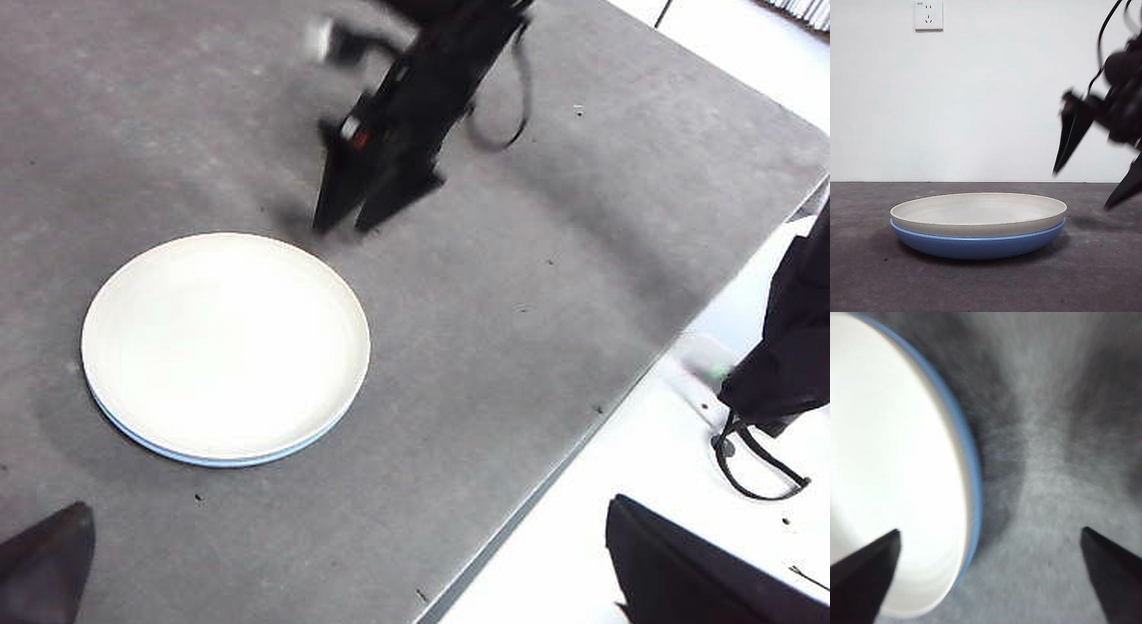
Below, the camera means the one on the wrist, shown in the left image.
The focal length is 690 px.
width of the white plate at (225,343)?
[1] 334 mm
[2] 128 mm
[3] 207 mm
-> 3
